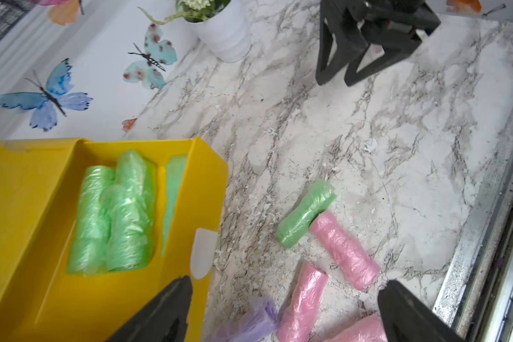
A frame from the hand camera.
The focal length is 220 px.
How much do the fingers need to go left or right to get in line with the yellow drawer at (205, 183) in mm? Measured sideways from the fingers, the position of the yellow drawer at (205, 183) is 71 mm to the left.
Project the fingertip-to-yellow drawer at (205, 183) vector onto the approach axis: how long is it in mm? The gripper's remaining advance to be level with the yellow drawer at (205, 183) is 108 mm.
